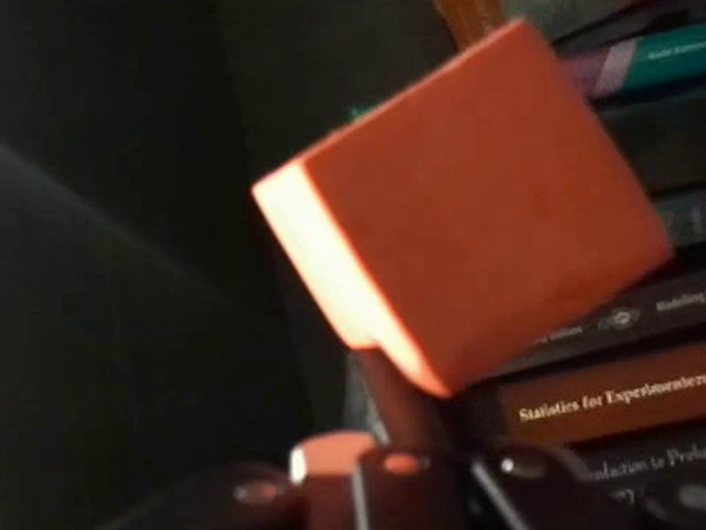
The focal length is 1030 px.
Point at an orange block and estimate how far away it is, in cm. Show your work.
Pixel: (464, 223)
Endpoints: (324, 310), (603, 131)
Apparent size = √((603 − 324)² + (310 − 131)²) = 331 px
Physical size ≈ 5.0 cm
Depth = focal length × physical size ÷ apparent size = 1030 × 5.0 ÷ 331 = 15.6 cm
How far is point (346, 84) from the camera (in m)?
0.687
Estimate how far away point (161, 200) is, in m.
0.519
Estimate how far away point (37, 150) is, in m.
0.409
